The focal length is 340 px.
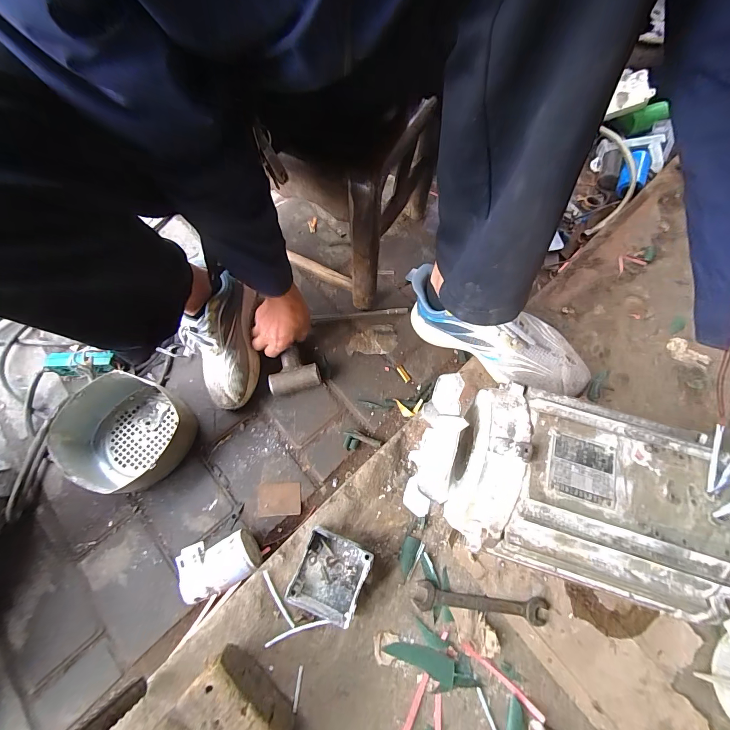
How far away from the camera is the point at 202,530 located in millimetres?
576

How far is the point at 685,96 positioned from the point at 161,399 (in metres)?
0.77

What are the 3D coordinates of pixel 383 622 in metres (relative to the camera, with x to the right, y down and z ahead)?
(0.020, 0.282, 0.376)

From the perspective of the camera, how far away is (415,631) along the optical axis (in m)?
0.37

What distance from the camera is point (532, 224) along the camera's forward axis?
0.27 metres

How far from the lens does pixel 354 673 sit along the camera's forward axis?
14.26 inches

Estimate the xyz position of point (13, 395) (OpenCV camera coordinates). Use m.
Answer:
(-0.677, 0.059, 0.662)

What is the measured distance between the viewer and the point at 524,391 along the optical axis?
0.33 metres

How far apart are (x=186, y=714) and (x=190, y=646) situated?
81 mm

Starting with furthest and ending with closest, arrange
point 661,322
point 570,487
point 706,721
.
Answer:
point 661,322, point 706,721, point 570,487

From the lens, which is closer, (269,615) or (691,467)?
(691,467)

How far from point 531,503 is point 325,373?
18.28 inches

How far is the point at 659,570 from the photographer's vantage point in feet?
0.89

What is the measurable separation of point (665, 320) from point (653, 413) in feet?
0.53

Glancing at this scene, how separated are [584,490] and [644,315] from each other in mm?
409

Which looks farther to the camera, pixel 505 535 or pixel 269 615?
pixel 269 615

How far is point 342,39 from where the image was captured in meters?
0.21

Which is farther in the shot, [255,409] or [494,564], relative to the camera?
[255,409]

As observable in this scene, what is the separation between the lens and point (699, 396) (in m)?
0.48

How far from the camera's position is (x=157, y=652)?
1.717 ft

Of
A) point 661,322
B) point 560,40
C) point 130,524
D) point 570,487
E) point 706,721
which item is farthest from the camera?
point 130,524

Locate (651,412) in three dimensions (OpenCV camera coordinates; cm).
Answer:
(39.3, 6.5, 47.1)

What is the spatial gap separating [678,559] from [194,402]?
2.277 feet
